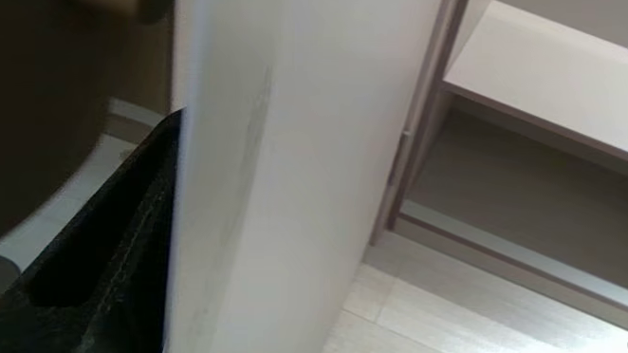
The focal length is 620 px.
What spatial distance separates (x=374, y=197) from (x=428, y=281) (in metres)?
0.279

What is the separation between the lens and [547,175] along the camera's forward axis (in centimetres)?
146.2

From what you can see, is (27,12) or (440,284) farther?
(440,284)

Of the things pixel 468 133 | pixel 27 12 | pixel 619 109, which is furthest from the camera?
pixel 468 133

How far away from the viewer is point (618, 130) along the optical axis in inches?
43.60

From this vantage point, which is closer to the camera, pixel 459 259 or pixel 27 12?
pixel 27 12

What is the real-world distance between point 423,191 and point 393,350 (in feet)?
1.218

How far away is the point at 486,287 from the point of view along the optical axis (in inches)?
50.22

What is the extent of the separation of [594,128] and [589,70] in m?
0.184

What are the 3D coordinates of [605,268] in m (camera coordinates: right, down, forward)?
(0.639, 0.203, 1.295)

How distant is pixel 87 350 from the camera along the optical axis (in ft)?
0.260

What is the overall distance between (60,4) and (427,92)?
102.2 centimetres

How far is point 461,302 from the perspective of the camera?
4.081 ft

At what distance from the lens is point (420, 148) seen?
1.209 meters

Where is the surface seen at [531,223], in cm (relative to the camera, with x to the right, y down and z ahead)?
(49.1, 10.7, 135.2)

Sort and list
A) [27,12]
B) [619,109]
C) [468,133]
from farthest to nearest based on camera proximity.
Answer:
[468,133], [619,109], [27,12]

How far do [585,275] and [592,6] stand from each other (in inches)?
23.05

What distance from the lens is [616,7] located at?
4.085ft

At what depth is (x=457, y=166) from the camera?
1.437 meters

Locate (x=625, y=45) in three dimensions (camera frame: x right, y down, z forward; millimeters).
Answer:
(695, -292, 1288)

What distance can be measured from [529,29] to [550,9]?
0.078 m

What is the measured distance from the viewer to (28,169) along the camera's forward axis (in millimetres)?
136
